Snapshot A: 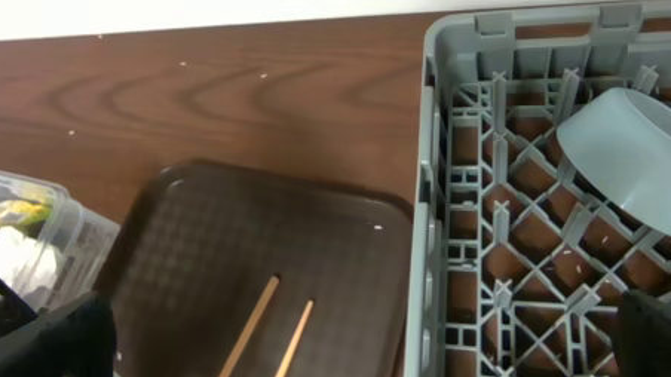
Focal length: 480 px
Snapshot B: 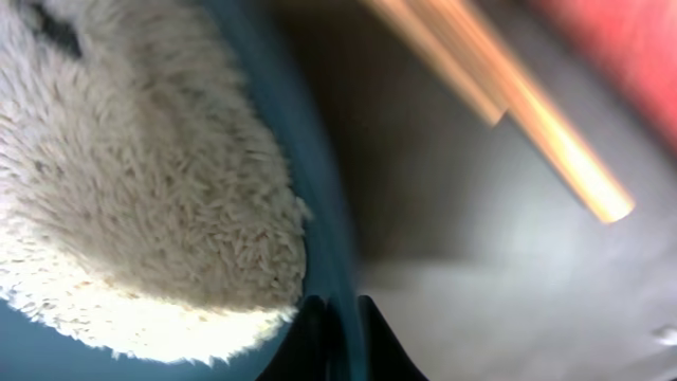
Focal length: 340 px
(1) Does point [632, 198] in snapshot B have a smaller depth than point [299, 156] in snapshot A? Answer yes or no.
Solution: Yes
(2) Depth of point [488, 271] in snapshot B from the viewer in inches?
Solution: 4.0
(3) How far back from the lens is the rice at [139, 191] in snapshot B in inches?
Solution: 4.1
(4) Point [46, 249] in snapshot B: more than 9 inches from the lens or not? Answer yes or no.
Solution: No
